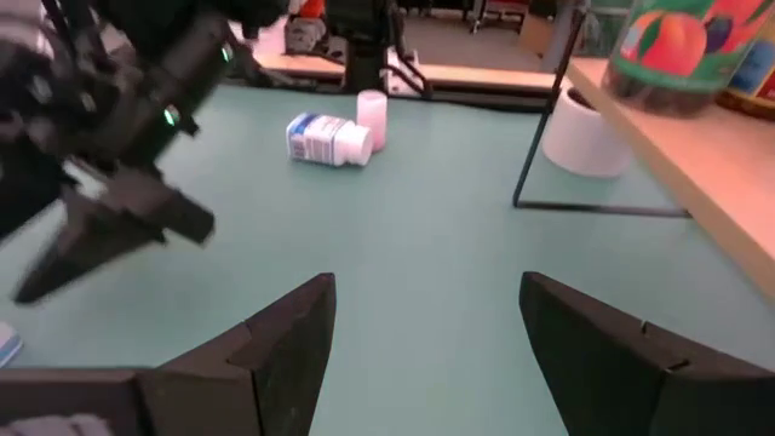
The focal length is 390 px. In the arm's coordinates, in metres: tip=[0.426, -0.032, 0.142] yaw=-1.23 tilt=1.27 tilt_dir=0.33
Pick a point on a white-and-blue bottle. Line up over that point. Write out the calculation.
White-and-blue bottle: at (327, 138)
Spot straight below the gripper: below the image
Gap right in the image ≈ -0.069 m
Gap up in the image ≈ 0.288 m
Image right, in the arm's axes = (cos(yaw), sin(yaw)) = (cos(-1.23), sin(-1.23)) = (0.334, -0.942)
Image up, in the arm's axes = (-sin(yaw), cos(yaw)) = (0.942, 0.334)
Move = gap right × image right + gap up × image up = -0.069 × (0.334, -0.942) + 0.288 × (0.942, 0.334) = (0.248, 0.161) m
New position = tip + move = (0.426, -0.032) + (0.248, 0.161) = (0.674, 0.129) m
Length of the move = √(0.248² + 0.161²) = 0.296 m
Lined up before moving (within 0.02 m)? 0.296 ≥ 0.02, so no
